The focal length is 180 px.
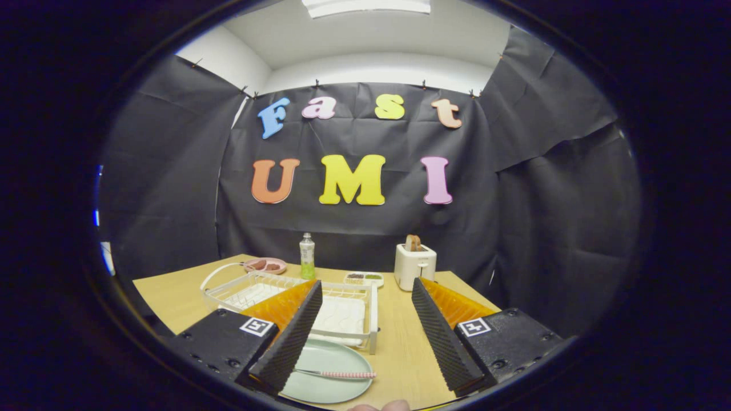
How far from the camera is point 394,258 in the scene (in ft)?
2.780

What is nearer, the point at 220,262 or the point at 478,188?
the point at 220,262

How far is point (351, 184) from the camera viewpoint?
0.862m

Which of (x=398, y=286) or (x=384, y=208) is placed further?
(x=384, y=208)

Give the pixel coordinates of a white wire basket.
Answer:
(239, 288)

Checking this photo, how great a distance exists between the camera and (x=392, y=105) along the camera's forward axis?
87.8cm

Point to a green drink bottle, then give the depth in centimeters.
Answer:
(307, 257), 64.7 centimeters

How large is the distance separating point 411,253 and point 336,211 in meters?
0.427

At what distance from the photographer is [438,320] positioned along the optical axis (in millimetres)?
81

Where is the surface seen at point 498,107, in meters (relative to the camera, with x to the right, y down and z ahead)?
(0.727, -0.671, 0.677)

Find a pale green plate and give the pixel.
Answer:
(328, 371)

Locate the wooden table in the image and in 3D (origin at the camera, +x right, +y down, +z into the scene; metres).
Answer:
[400, 337], at (0.061, 0.300, 0.287)

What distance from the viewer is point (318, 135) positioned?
0.871m

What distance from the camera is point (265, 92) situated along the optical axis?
88.3cm

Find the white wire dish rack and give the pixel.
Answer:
(348, 311)

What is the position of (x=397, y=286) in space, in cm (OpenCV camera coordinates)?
(9.8, 32.5, 62.9)

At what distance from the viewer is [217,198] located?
0.803 metres

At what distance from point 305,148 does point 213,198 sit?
2.154 feet

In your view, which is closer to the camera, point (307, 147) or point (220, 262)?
point (220, 262)

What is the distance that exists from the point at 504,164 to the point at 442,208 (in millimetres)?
455

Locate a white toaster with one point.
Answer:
(415, 265)

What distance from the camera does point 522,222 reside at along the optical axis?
2.099 ft

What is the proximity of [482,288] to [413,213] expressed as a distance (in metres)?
0.668
